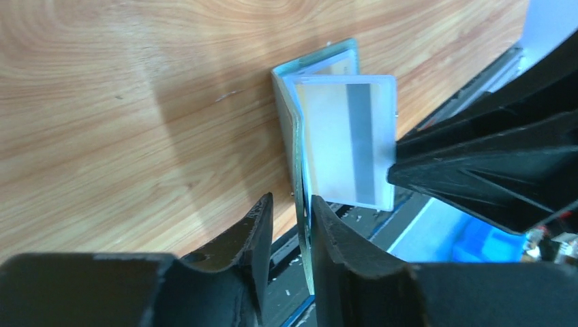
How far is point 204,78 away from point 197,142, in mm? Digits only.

33

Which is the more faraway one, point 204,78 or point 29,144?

point 204,78

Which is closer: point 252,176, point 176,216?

point 176,216

